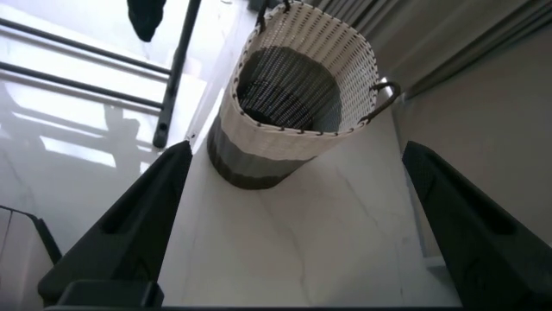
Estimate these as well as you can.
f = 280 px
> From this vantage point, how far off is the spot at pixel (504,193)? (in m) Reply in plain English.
The spot at pixel (504,193) has a depth from the camera of 1.157 meters.
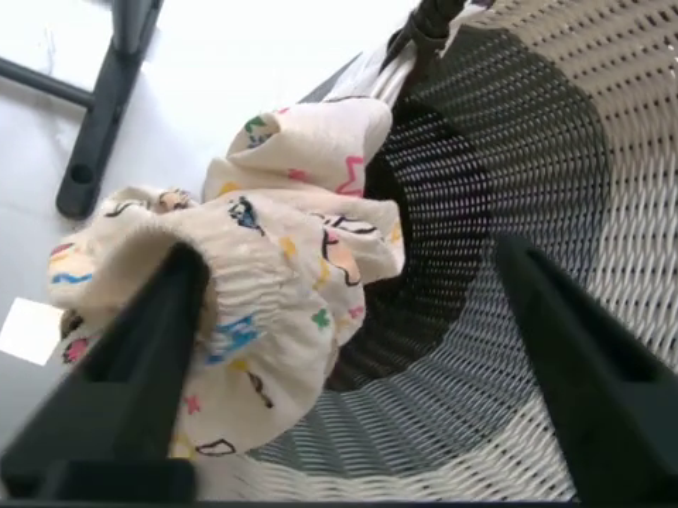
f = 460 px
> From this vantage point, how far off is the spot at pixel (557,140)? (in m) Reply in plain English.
The spot at pixel (557,140) has a depth from the camera of 0.583 meters.
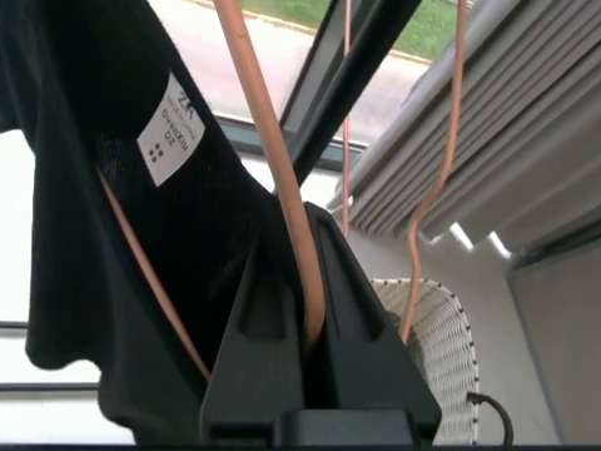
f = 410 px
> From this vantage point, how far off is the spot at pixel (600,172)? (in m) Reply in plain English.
The spot at pixel (600,172) has a depth from the camera of 1.234 meters.
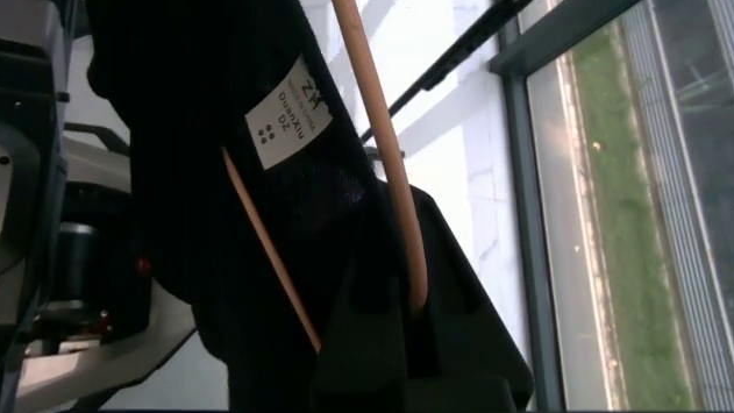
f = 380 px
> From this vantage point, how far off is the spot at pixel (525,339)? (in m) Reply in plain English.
The spot at pixel (525,339) has a depth from the camera of 1.064 meters.
